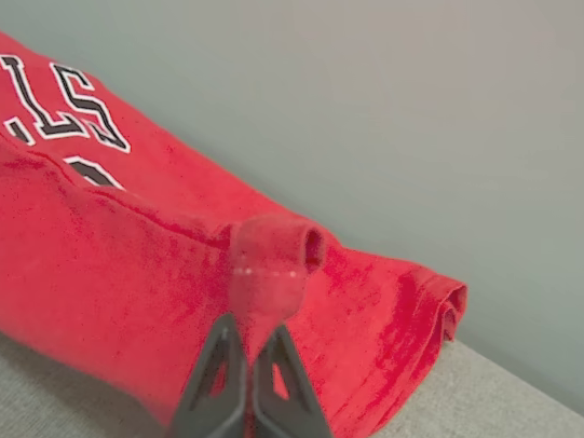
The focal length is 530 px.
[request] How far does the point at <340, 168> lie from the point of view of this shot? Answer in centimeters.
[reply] 49 centimeters
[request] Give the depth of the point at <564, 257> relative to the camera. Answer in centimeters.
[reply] 42 centimeters
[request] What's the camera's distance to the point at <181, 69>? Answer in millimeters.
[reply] 529 millimeters
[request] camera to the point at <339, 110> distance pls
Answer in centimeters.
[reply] 46 centimeters
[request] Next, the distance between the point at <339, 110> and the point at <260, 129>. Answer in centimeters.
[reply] 9 centimeters
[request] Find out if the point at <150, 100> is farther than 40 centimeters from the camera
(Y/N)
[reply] Y
